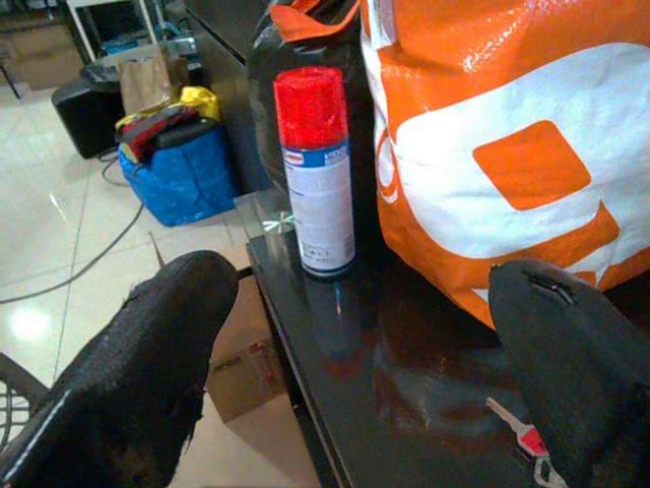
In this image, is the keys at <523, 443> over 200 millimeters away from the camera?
yes
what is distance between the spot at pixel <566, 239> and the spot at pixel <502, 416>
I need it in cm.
14.1 centimeters
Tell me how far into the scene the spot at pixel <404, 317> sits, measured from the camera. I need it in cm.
38.7 centimeters
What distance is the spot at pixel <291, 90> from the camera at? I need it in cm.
32.8 centimeters
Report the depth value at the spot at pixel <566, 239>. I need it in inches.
11.9 inches
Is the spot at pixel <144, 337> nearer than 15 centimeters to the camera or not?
yes
